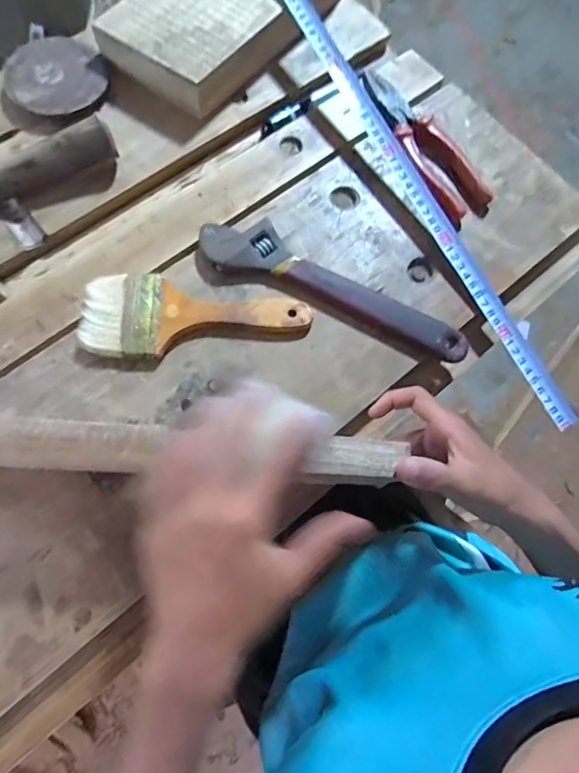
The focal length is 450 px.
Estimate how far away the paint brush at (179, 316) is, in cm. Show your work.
Edges: (80, 318), (314, 318)
Physical size across the view ≈ 19.5 cm
Apparent size = 314 - 80 = 234 px
Distance = focal length * physical size / apparent size = 450 * 19.5 / 234 = 37.5 cm
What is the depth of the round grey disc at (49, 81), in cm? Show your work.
Edges: (2, 76), (108, 76)
Physical size across the view ≈ 10.1 cm
Apparent size = 108 - 2 = 106 px
Distance = focal length * physical size / apparent size = 450 * 10.1 / 106 = 42.9 cm
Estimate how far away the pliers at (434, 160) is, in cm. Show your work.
Edges: (366, 69), (464, 218)
Physical size across the view ≈ 17.3 cm
Apparent size = sqrt((464 - 366)^2 + (218 - 69)^2) = 178 px
Distance = focal length * physical size / apparent size = 450 * 17.3 / 178 = 43.7 cm
